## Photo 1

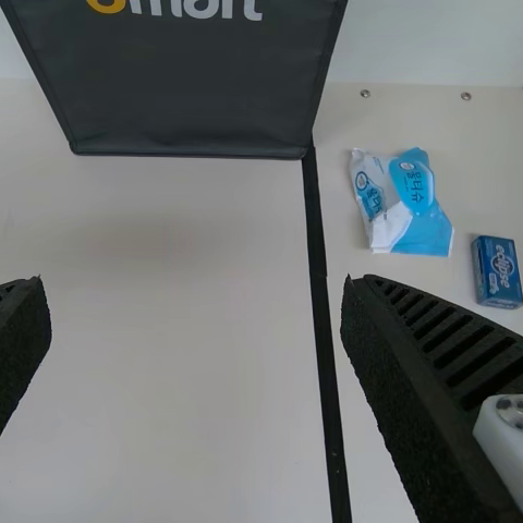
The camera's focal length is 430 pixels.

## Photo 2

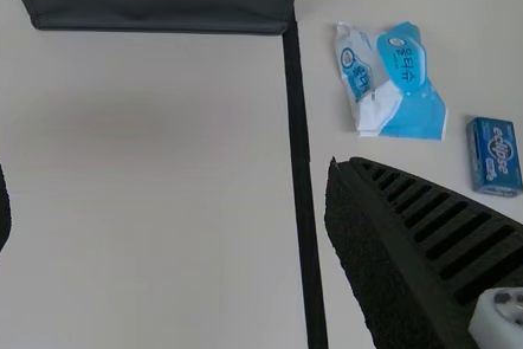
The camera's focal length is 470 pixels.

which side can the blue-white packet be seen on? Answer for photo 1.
Right.
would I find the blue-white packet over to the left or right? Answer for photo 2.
Right.
